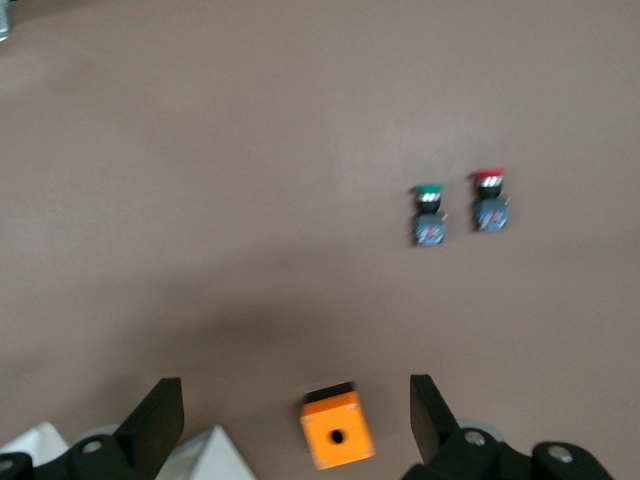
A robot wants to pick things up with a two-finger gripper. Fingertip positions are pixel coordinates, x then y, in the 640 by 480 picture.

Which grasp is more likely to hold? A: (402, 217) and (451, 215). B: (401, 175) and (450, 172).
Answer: A

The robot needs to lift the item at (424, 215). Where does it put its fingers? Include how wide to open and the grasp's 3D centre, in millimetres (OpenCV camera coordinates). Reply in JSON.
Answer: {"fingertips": [[406, 214], [447, 214]], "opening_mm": 55, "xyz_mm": [141, -36, 522]}

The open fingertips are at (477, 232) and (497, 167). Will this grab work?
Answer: Yes

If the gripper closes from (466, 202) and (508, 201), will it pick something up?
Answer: Yes

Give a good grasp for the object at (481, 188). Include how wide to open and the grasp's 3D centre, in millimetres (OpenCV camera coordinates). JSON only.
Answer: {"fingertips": [[466, 200], [508, 200]], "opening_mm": 56, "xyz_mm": [221, -55, 516]}

